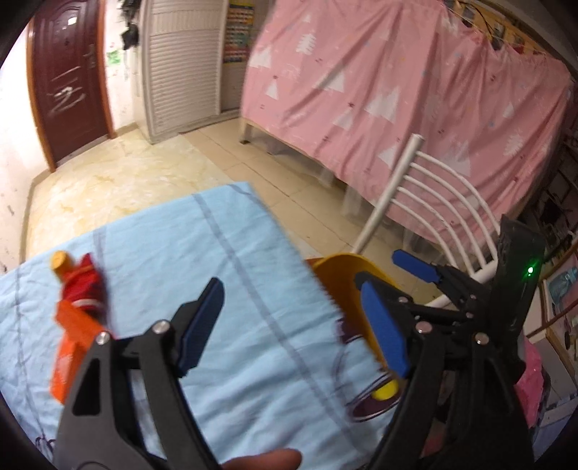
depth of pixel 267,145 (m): 1.810
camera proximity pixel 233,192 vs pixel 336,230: pixel 233,192
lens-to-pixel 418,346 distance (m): 0.065
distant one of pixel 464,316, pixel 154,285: pixel 154,285
